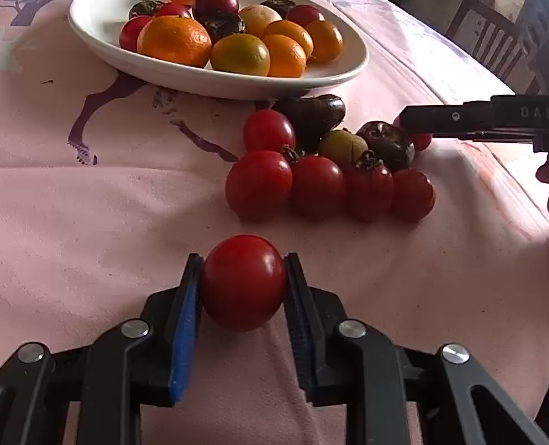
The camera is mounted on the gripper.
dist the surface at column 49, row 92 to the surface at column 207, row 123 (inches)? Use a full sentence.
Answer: Going straight from the surface at column 49, row 92 to the surface at column 207, row 123 covers 4.4 in.
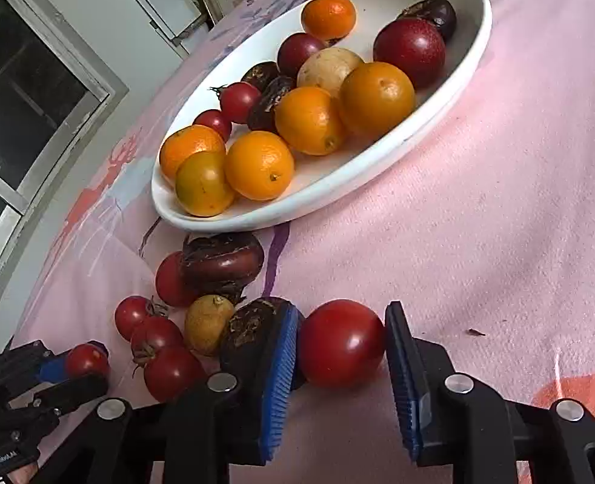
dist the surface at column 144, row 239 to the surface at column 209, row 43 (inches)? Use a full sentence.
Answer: Going straight from the surface at column 144, row 239 to the surface at column 209, row 43 covers 16.6 in.
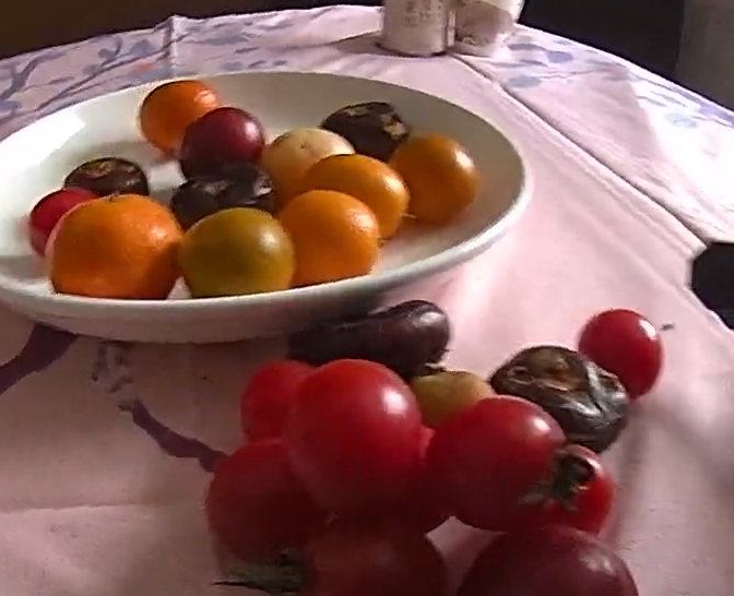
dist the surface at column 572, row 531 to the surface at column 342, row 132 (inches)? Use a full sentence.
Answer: Going straight from the surface at column 572, row 531 to the surface at column 342, row 132 covers 10.3 in.
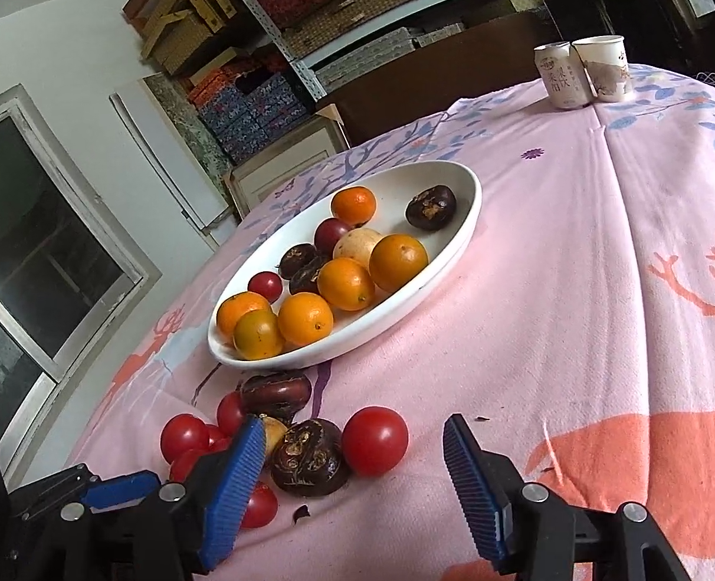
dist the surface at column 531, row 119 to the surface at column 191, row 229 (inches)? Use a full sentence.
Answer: Going straight from the surface at column 531, row 119 to the surface at column 191, row 229 covers 58.2 in.
